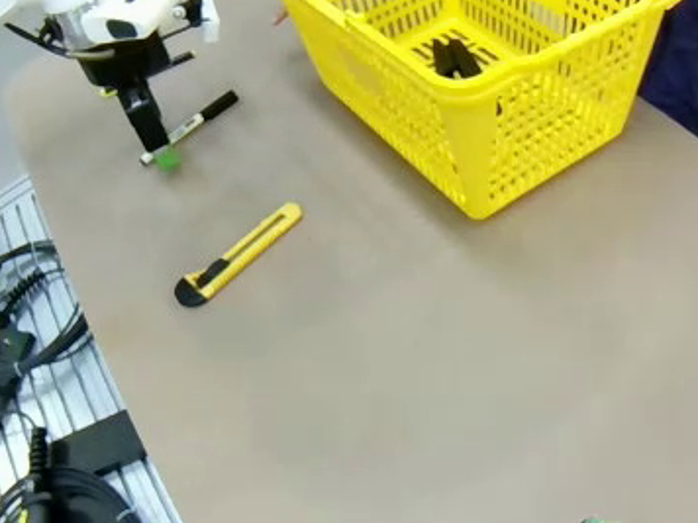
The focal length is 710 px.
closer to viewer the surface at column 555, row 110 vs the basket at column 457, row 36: surface at column 555, row 110
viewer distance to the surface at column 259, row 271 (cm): 68.3
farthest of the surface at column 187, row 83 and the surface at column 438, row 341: surface at column 187, row 83
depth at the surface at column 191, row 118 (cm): 82.3
